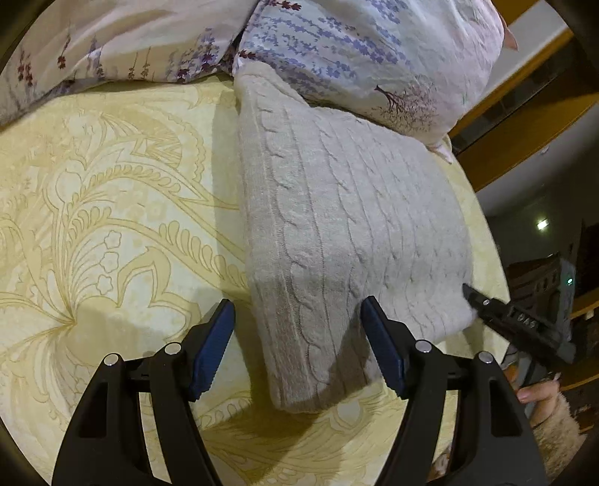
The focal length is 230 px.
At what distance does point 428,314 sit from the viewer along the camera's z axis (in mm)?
149

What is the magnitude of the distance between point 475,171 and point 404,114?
1.45 meters

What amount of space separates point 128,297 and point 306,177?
11.2 centimetres

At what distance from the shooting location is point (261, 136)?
114 mm

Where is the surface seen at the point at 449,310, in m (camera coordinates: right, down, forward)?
(0.133, 0.058, 0.166)

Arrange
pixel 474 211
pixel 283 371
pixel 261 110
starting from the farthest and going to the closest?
pixel 474 211 → pixel 261 110 → pixel 283 371

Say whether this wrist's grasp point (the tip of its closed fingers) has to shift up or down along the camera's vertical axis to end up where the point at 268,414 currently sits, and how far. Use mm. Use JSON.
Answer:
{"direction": "down", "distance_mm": 61}

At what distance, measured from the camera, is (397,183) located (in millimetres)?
161

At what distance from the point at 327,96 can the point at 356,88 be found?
3.5cm

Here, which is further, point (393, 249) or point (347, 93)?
point (347, 93)

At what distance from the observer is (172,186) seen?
12.6 cm

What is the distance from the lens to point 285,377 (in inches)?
3.73

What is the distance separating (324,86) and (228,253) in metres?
0.20

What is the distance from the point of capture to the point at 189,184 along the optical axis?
0.431 ft

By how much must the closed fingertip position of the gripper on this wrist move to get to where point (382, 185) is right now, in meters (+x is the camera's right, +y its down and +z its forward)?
(0.058, -0.074, 0.018)

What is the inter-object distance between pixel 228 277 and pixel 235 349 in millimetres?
40

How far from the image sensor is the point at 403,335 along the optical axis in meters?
0.08

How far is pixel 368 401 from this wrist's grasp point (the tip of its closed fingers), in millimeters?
92

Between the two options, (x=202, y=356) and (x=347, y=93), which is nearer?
(x=202, y=356)

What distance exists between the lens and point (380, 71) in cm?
18.9

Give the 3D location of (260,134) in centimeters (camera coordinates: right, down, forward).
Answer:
(-2.0, -5.9, 11.4)

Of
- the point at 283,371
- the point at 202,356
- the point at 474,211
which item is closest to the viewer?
the point at 202,356

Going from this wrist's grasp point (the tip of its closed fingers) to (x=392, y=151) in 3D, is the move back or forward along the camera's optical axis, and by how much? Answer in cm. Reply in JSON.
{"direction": "forward", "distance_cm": 5.2}

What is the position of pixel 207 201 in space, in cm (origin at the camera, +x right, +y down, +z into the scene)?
(-5.5, -2.6, 13.3)

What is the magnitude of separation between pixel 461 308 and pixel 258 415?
7.77 inches

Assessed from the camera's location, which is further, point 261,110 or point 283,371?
point 261,110

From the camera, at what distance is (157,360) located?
6.2 centimetres
